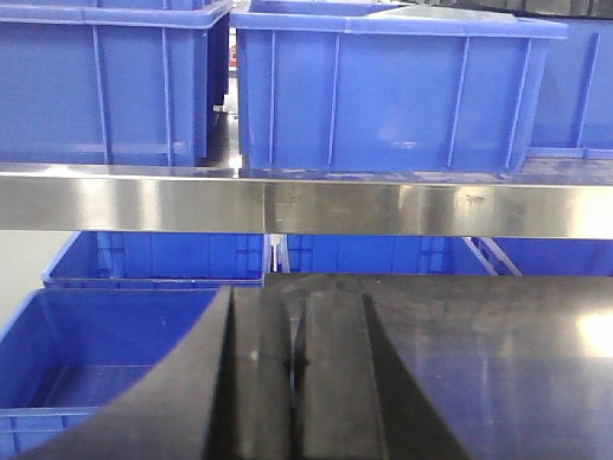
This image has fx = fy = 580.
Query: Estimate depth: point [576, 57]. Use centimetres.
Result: 68.1 cm
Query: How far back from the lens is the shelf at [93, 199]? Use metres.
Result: 0.561 m
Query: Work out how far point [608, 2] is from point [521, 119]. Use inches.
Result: 7.4 in
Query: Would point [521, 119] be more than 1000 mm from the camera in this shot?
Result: no
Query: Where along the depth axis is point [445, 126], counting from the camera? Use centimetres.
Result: 62.0 cm
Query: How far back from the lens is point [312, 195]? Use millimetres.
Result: 573 mm
